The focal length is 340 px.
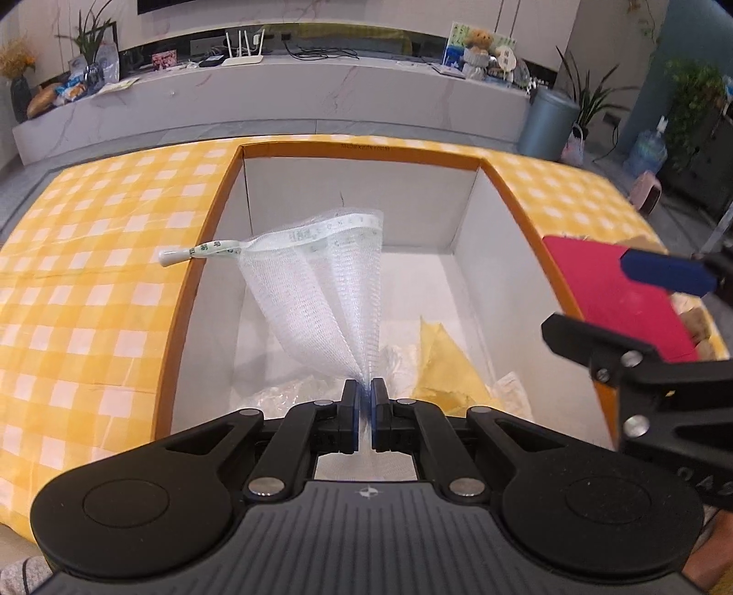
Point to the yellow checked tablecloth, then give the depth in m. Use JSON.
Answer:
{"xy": [92, 275], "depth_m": 0.278}

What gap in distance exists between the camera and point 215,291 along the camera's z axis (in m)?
0.20

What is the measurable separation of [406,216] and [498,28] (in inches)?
73.87

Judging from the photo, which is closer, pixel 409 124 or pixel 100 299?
pixel 100 299

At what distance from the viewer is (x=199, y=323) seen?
169 mm

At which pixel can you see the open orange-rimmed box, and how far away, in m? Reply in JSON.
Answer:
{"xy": [362, 151], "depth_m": 0.260}

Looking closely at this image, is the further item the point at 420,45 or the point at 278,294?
the point at 420,45

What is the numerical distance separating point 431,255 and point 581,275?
0.17 m

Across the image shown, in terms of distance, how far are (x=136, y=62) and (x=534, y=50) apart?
2.29 meters

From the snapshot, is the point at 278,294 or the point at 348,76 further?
the point at 348,76

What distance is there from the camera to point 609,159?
1959 mm

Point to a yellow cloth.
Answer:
(447, 366)

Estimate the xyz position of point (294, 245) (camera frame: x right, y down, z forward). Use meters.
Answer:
(-0.032, -0.026, 0.144)

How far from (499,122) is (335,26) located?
1.01 meters

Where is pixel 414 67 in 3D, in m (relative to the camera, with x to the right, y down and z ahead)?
(0.232, -1.196, 1.403)

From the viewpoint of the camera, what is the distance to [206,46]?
125.0 cm

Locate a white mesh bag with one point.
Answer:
(321, 293)

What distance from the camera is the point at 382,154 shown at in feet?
0.86

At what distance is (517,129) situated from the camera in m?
1.59

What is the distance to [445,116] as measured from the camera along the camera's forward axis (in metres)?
1.54

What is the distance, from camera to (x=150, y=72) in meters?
1.26
